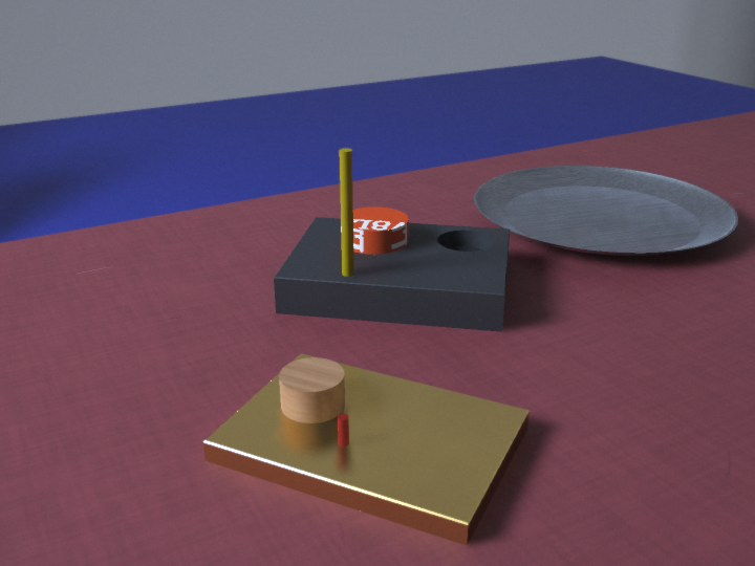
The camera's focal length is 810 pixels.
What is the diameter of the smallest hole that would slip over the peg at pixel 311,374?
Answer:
26 millimeters
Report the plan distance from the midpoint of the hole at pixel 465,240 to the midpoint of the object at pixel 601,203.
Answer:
130 millimeters
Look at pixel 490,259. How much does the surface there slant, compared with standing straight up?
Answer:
90 degrees
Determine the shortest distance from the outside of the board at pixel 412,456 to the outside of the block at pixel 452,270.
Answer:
52 millimeters
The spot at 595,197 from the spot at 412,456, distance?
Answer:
334 millimeters
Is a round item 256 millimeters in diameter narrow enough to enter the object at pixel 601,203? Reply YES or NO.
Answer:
NO
